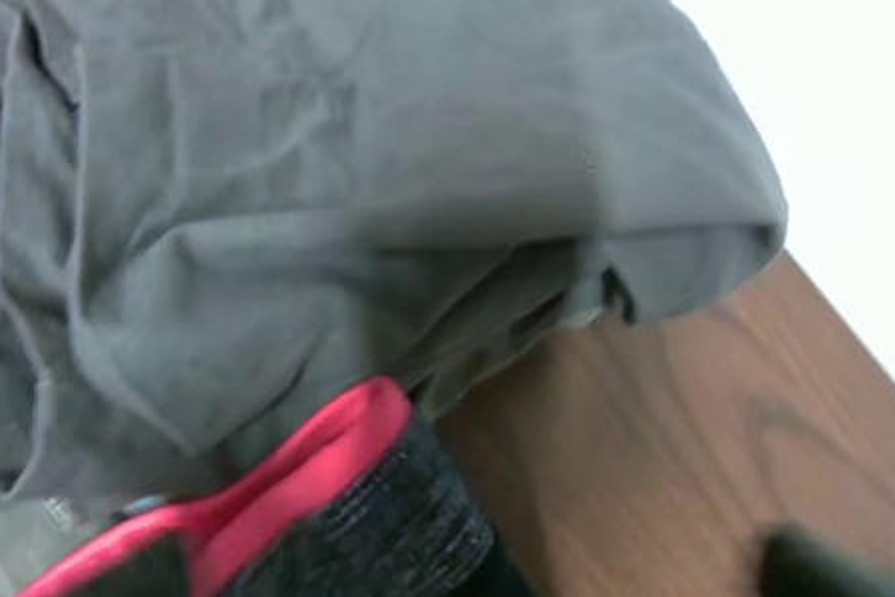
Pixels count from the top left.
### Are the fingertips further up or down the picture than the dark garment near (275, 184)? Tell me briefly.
In the picture, the fingertips appear further down.

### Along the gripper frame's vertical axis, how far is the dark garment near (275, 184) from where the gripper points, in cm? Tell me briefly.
Approximately 3.3 centimeters up.

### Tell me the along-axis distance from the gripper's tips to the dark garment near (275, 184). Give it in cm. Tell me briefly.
The dark garment near (275, 184) is 9.5 centimeters ahead.

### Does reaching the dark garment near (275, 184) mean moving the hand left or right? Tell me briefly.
From what I can see, left.

